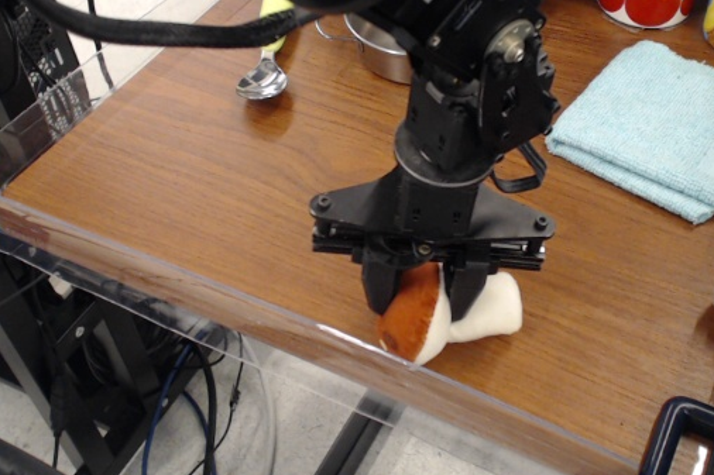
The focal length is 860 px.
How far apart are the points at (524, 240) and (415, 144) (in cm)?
8.3
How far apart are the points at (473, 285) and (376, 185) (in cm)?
6.1
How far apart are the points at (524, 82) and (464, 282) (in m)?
0.120
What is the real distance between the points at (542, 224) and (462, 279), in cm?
4.2
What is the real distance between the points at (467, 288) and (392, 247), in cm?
3.8
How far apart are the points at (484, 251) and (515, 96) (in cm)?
9.7
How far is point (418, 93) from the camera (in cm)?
30.3
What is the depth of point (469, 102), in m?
0.291
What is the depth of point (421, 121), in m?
0.310
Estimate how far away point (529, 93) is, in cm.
29.0
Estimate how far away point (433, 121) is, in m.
0.303
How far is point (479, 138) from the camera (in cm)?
30.6
